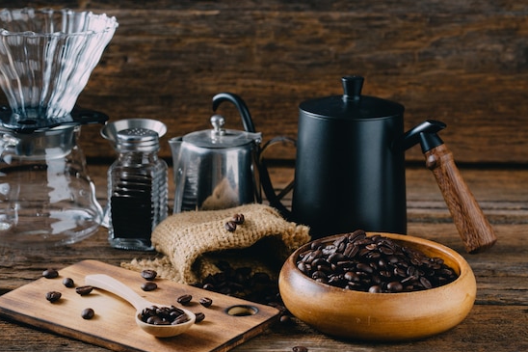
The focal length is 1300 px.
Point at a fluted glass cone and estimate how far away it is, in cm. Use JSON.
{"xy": [41, 56], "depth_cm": 116.8}
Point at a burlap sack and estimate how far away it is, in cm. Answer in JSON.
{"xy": [222, 244], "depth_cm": 110.2}
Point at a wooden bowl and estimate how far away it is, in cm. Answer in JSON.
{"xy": [380, 305], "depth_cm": 97.6}
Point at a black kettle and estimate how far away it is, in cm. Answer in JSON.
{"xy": [363, 168], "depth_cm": 111.2}
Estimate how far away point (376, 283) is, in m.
1.00
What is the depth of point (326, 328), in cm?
100.3
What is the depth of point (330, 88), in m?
1.46
